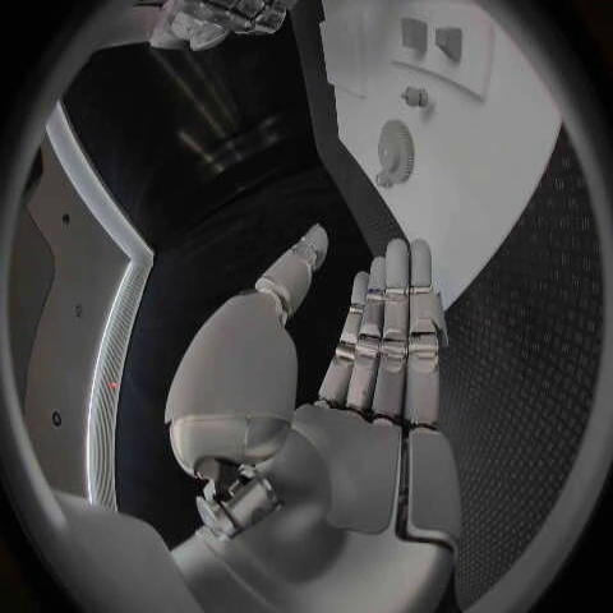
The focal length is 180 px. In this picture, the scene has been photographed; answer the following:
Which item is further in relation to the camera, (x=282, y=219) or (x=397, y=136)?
(x=282, y=219)

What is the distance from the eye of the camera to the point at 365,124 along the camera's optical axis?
0.21m

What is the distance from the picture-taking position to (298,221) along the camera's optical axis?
1.39 metres

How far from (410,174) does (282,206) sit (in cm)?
157.3

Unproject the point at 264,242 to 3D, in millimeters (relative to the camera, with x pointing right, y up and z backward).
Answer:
(-355, 417, -1333)

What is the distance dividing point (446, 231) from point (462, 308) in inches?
2.59

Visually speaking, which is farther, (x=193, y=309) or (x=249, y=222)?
(x=249, y=222)

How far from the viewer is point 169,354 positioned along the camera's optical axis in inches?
39.19

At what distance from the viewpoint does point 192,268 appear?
4.501ft

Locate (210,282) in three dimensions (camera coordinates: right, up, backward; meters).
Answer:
(-0.782, 0.149, -1.233)

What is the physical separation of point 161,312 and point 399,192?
1751mm

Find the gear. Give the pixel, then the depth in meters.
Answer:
[395, 150], 0.148 meters

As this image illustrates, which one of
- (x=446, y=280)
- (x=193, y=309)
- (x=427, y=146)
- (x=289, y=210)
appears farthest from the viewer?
(x=289, y=210)

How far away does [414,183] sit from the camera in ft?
0.51

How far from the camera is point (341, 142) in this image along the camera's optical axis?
34.9cm

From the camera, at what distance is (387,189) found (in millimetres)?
224

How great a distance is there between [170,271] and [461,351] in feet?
6.89

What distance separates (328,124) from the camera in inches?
15.17
